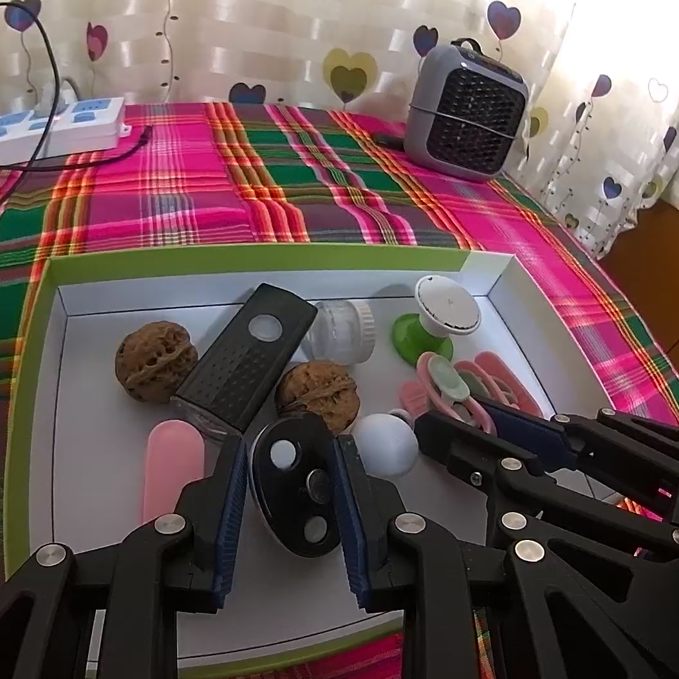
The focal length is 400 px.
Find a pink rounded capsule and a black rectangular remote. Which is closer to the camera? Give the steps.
Pink rounded capsule: pixel (172, 462), depth ~ 10.8 cm
Black rectangular remote: pixel (252, 353), depth ~ 14.0 cm
Compare the depths: 10.8 < 14.0
Closer: pink rounded capsule
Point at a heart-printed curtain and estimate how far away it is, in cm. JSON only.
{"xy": [288, 6], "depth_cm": 32.3}
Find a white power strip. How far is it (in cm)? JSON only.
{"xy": [89, 129], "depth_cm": 25.2}
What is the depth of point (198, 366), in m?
0.132
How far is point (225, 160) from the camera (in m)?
0.280
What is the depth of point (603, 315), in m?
0.255
